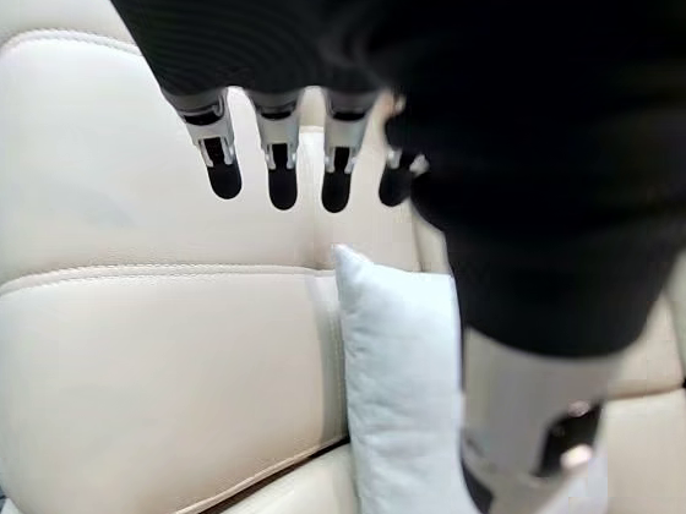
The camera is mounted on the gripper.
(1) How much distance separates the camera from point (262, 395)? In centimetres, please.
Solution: 38.7
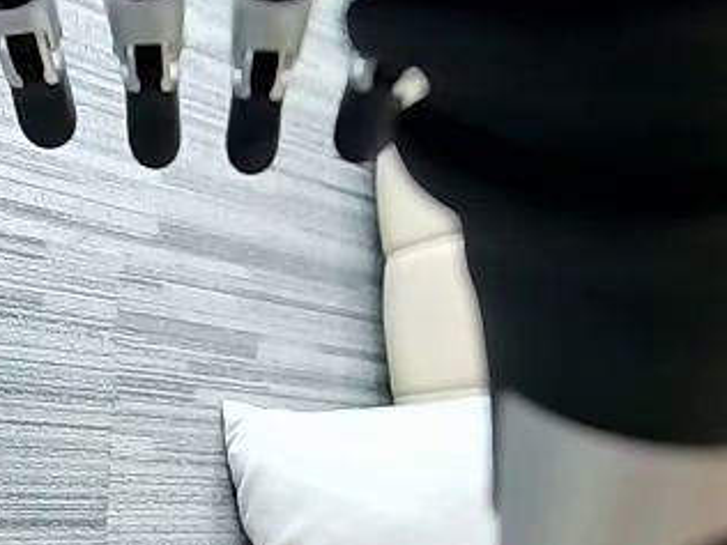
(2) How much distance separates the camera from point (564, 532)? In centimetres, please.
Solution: 6.8
